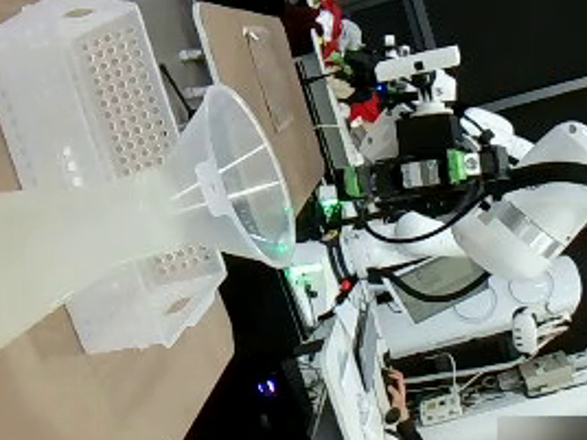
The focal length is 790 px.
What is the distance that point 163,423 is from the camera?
2.362ft

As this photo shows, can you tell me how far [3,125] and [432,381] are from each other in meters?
4.260

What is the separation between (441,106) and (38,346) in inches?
15.50

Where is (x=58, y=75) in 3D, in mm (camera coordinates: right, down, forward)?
(-176, -107, 569)

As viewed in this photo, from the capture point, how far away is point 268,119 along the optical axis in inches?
85.47

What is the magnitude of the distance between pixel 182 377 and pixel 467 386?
4055mm

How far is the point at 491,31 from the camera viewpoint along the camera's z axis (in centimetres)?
442.8

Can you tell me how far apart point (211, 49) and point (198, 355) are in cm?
105.9

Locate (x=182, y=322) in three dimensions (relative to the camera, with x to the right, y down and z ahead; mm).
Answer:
(-91, 83, 643)

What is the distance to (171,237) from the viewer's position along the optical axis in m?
0.415

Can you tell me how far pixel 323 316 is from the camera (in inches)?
84.54

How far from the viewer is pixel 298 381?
9.425 ft

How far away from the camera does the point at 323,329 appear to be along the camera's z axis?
212.9cm

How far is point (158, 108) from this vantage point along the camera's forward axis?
0.770m

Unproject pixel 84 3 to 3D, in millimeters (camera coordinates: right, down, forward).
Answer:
(-184, -188, 659)

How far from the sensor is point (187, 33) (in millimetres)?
4100

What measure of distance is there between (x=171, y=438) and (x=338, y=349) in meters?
1.402

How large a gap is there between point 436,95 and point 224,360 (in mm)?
419
